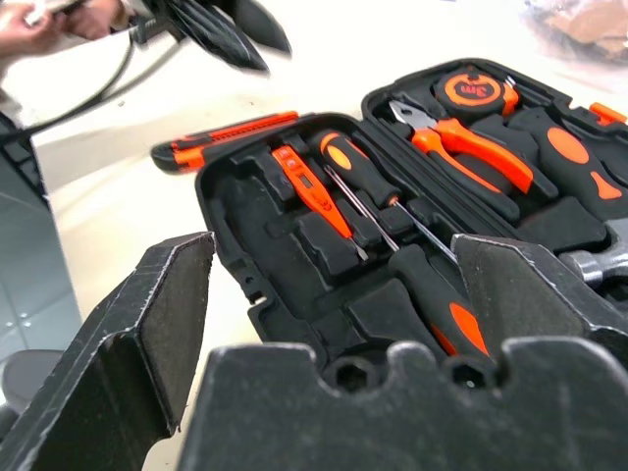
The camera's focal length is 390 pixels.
**Question:** Quick one: pixel x=357, y=49 nearer the lens than pixel x=447, y=143? Return a boolean.
**Answer:** false

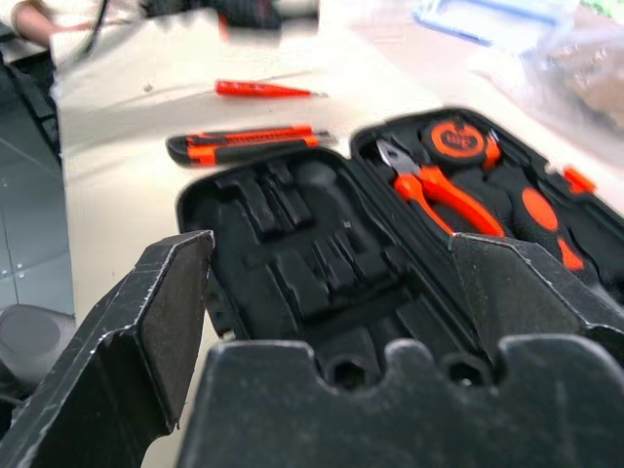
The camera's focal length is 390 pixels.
**Question:** Quick one: pixel x=260, y=93 nearer the lens than pixel x=267, y=204? Return a boolean.
**Answer:** false

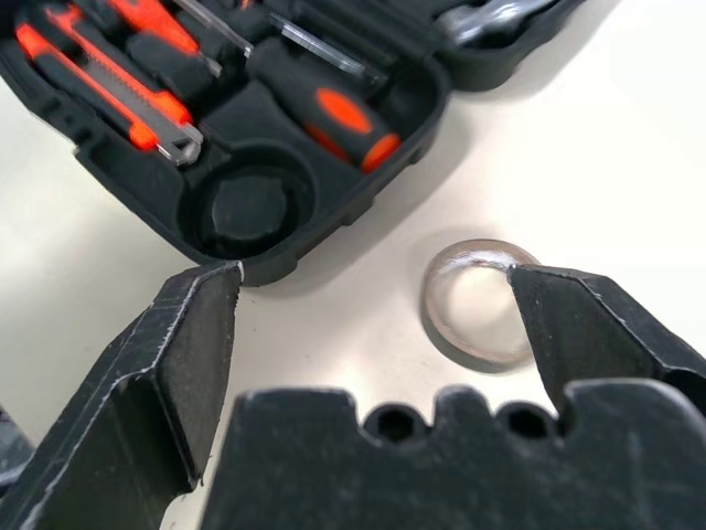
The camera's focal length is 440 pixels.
**Question:** Quick one: pixel x=556, y=228 nearer the lens than pixel x=135, y=17? Return a boolean.
**Answer:** true

